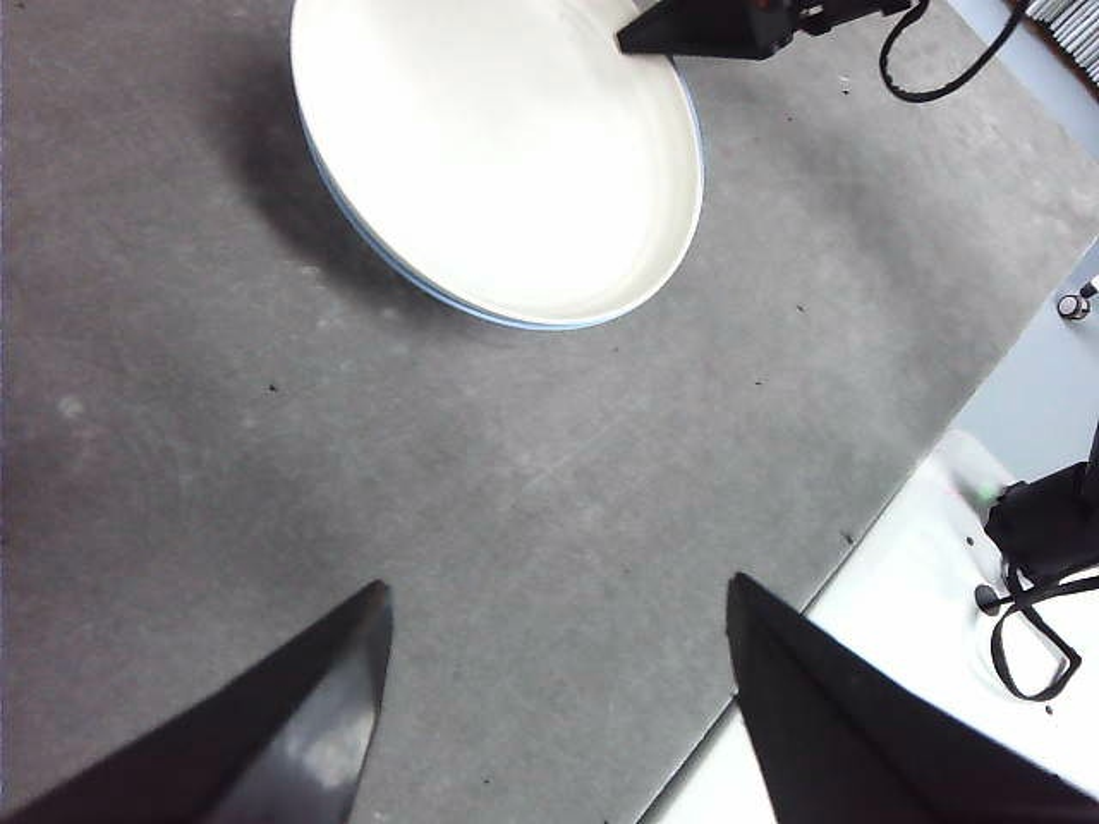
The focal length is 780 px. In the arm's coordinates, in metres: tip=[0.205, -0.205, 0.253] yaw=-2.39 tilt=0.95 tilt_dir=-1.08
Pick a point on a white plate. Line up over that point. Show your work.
White plate: at (500, 155)
Going straight down, the gripper lands at: (362, 776)
Offset right in the image ~ 0.026 m
Offset up in the image ~ 0.300 m
Image right, in the arm's axes = (cos(yaw), sin(yaw)) = (cos(-2.39), sin(-2.39)) = (-0.731, -0.683)
Image up, in the arm's axes = (-sin(yaw), cos(yaw)) = (0.683, -0.731)
Move = offset right * image right + offset up * image up = 0.026 * (-0.731, -0.683) + 0.300 * (0.683, -0.731) = (0.186, -0.237) m
Target = tip + move = (0.205, -0.205) + (0.186, -0.237) = (0.391, -0.442) m
Distance to move = sqrt(0.186**2 + (-0.237)**2) = 0.301 m
Lined up already (within 0.02 m)? 0.301 >= 0.02, so no
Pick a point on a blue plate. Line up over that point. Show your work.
Blue plate: at (409, 272)
Going straight down, the gripper lands at: (362, 776)
Offset right in the image ~ -0.014 m, after correcting for the viewing angle (in raw pixels, the point is right of the landing spot)
Offset up in the image ~ 0.203 m
Image right, in the arm's axes = (cos(yaw), sin(yaw)) = (cos(-2.39), sin(-2.39)) = (-0.731, -0.683)
Image up, in the arm's axes = (-sin(yaw), cos(yaw)) = (0.683, -0.731)
Move = offset right * image right + offset up * image up = -0.014 * (-0.731, -0.683) + 0.203 * (0.683, -0.731) = (0.149, -0.139) m
Target = tip + move = (0.205, -0.205) + (0.149, -0.139) = (0.354, -0.344) m
Distance to move = sqrt(0.149**2 + (-0.139)**2) = 0.204 m
Lined up already (within 0.02 m)? 0.204 >= 0.02, so no
